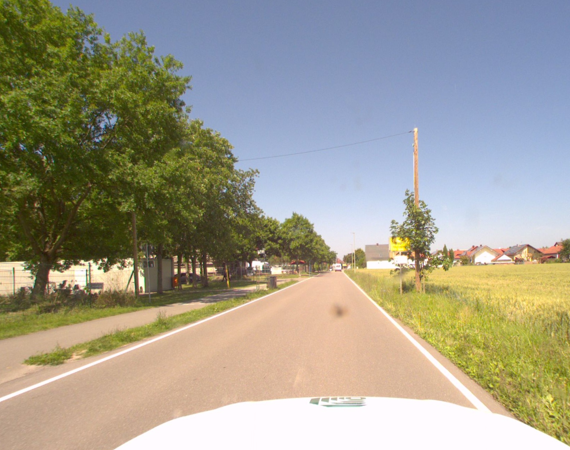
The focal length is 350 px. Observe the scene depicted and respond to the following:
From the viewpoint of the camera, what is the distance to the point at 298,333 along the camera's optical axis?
26.2 ft

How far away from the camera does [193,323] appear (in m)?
10.3

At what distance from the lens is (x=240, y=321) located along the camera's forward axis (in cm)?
1002

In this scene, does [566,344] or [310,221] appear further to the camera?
[310,221]

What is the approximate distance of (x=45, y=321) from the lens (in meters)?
11.1

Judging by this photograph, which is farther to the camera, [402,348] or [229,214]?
[229,214]

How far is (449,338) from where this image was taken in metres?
6.26

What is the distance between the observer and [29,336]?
8.93m

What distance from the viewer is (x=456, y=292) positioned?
11375mm

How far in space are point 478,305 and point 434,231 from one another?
5.65 metres

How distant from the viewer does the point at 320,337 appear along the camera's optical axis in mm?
7331

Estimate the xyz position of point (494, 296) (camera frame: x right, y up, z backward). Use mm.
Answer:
(5957, -1978, -8936)

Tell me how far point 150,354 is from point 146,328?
2.96 meters

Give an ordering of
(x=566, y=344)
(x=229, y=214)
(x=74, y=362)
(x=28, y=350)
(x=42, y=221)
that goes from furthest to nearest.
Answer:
(x=229, y=214) → (x=42, y=221) → (x=28, y=350) → (x=74, y=362) → (x=566, y=344)

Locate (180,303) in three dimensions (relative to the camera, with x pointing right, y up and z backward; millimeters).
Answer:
(-4667, -3619, -16466)

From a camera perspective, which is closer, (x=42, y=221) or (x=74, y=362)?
(x=74, y=362)

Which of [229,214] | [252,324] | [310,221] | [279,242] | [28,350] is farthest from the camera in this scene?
[310,221]

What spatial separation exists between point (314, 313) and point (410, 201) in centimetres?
743

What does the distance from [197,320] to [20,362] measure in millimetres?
4878

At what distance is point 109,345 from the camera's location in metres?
7.28

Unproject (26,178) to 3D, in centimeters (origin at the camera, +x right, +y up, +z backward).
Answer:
(-871, 147, -1359)

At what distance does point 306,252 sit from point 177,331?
166ft

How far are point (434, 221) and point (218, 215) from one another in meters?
23.5
